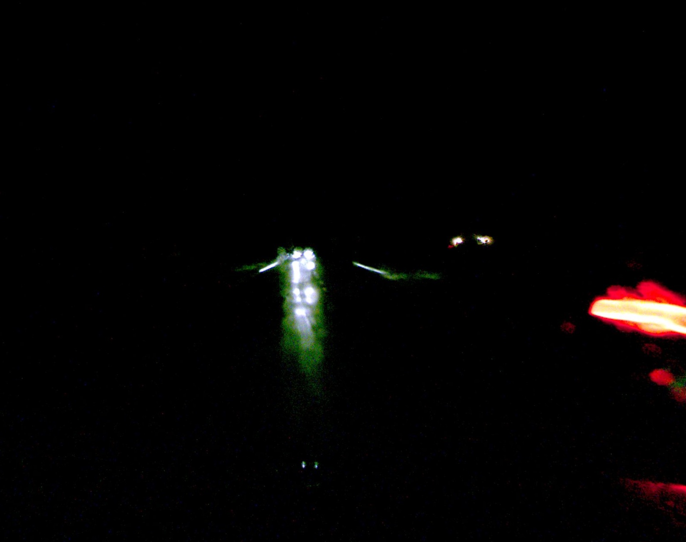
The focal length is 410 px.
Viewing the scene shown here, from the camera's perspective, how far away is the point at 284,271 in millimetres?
28880

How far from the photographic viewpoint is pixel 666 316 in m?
3.39

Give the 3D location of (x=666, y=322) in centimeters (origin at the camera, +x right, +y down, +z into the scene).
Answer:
(220, 35, 343)

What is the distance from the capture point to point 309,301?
42.3 feet

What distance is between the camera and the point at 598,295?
387 centimetres

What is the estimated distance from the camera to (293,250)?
76545 millimetres

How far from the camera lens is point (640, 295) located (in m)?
3.70

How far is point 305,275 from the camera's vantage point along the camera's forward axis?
25235 millimetres

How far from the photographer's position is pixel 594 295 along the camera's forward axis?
3.93 metres

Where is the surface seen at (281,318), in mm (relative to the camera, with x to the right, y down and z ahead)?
(-1620, 1133, 9653)

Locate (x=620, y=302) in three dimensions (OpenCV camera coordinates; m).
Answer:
(2.01, 0.22, 3.59)

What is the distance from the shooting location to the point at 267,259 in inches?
1840
